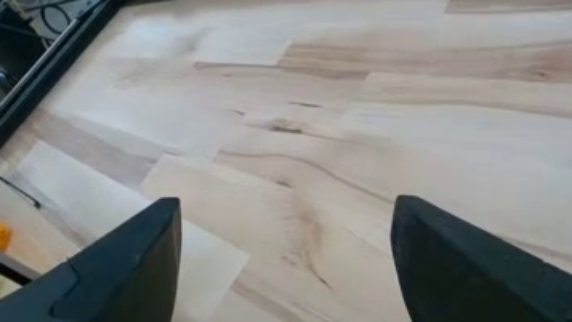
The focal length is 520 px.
How far back from the lens is the spot at (186,69) (centimeters)?
=> 47.0 cm
Distance of the spot at (116,287) from the lens (centimeters)?
=> 6.6 cm
please estimate depth for the spot at (513,161)
Answer in centimeters.
=> 22.8 cm
